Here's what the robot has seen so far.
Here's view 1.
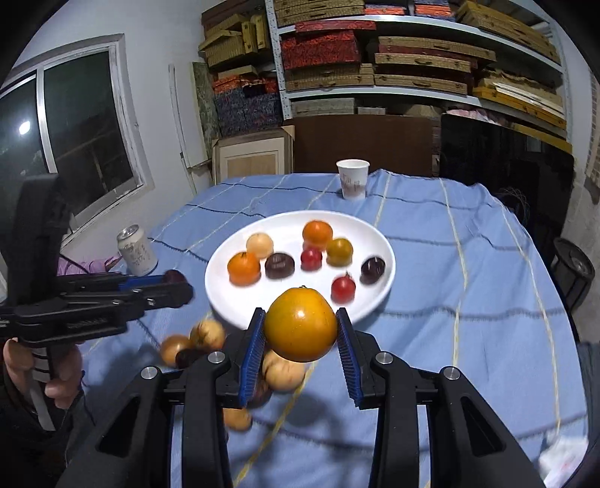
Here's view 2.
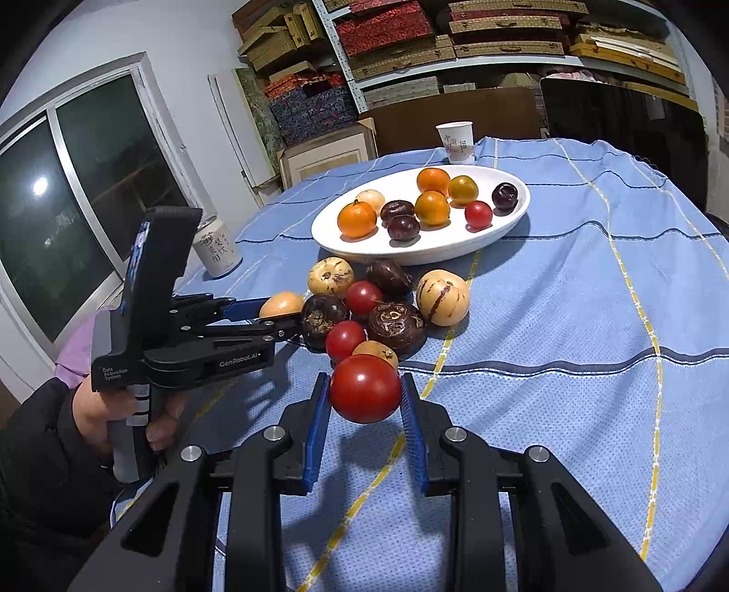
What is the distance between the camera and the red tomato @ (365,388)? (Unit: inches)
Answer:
approx. 4.1 in
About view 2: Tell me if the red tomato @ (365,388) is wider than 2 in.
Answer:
no
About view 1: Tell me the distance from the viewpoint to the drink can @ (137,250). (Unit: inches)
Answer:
approx. 13.7 in
